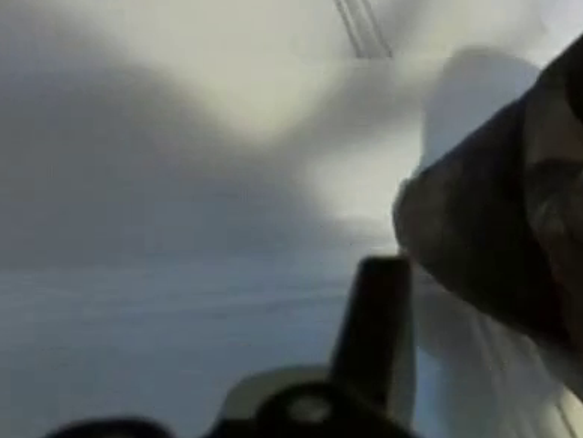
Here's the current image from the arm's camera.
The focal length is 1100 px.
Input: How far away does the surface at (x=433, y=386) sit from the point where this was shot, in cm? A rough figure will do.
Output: Roughly 36 cm from the viewpoint.
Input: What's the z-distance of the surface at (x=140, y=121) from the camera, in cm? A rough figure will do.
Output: Close to 51 cm.
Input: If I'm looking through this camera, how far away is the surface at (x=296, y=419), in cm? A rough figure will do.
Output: Approximately 12 cm.
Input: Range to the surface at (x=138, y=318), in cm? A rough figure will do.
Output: I'd estimate 40 cm.
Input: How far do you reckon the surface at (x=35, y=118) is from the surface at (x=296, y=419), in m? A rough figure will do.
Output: Estimated: 0.42 m.
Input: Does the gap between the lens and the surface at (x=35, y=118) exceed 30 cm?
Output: Yep.
